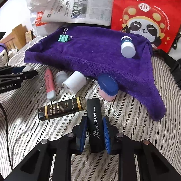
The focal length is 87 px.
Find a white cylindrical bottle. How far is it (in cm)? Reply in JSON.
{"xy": [74, 83], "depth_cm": 13.0}
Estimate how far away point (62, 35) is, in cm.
23.3
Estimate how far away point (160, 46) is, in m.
0.201
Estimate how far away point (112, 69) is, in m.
0.125
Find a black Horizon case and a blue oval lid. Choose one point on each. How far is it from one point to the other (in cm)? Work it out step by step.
Black Horizon case: at (95, 124), depth ≈ 11.2 cm
Blue oval lid: at (108, 86), depth ≈ 11.5 cm
Offset across the image ≈ 5.4 cm
Depth offset = 11.5 - 11.2 = 0.3 cm
Total distance = sqrt(offset across the image^2 + depth offset^2) = sqrt(5.4^2 + 0.3^2) = 5.4 cm
